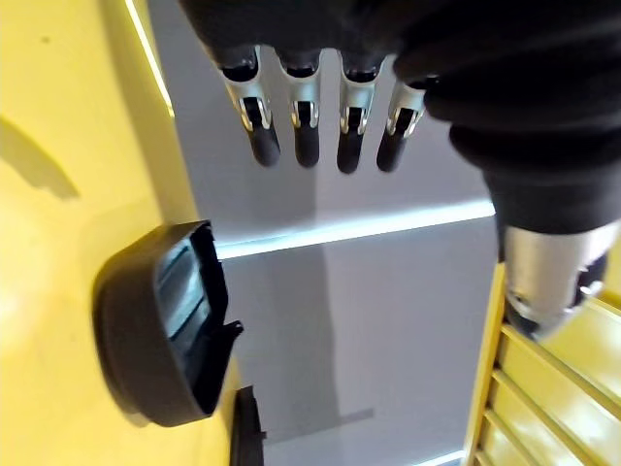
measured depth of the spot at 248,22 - 6.3cm.
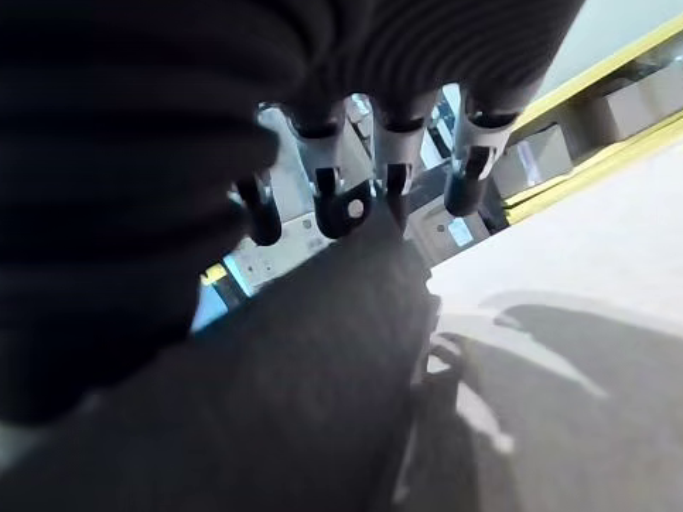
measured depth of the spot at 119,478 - 5.9cm.
